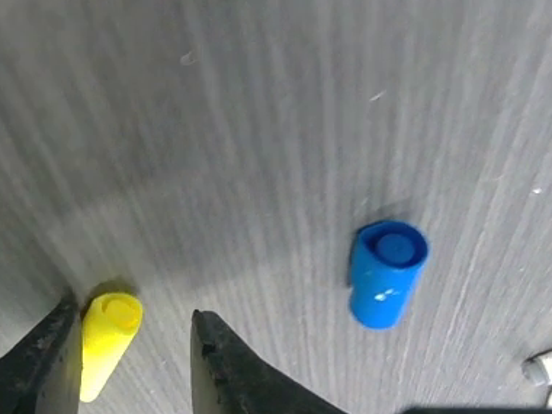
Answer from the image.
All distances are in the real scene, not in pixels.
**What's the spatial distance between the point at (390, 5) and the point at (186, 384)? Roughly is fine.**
Around 131 mm

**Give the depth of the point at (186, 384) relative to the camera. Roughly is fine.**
Around 195 mm

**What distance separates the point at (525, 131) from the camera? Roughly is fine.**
Around 159 mm

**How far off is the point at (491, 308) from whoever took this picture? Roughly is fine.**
Around 243 mm

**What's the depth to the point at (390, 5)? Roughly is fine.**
Around 112 mm

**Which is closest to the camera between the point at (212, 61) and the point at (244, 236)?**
The point at (212, 61)

